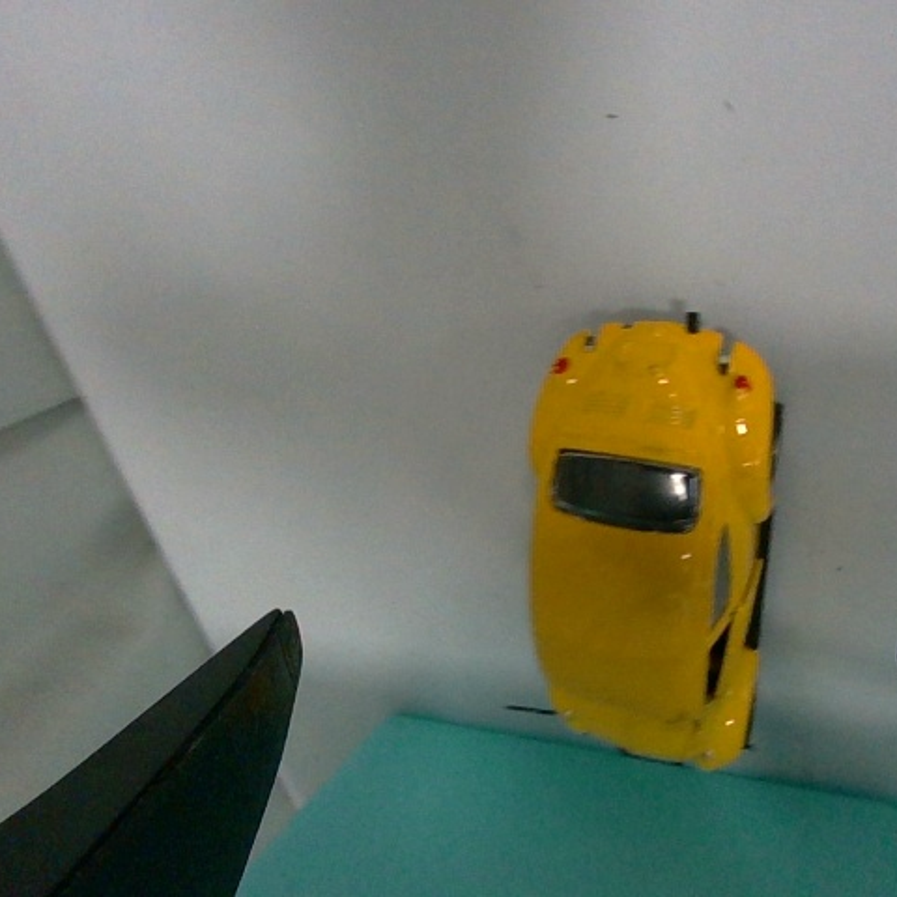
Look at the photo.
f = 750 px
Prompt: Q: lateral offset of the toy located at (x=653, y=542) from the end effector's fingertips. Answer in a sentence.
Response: For the fingers to line up with the toy located at (x=653, y=542), the hand should shift 1.4 cm right.

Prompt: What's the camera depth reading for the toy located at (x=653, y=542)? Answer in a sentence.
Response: The distance between the lens and the toy located at (x=653, y=542) is 12.6 cm.

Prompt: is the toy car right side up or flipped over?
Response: it's right side up, with its roof showing.

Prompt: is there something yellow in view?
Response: yes, there's a yellow toy car.

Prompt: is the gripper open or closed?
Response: can't tell for sure, since only one dark finger seems to be in view.

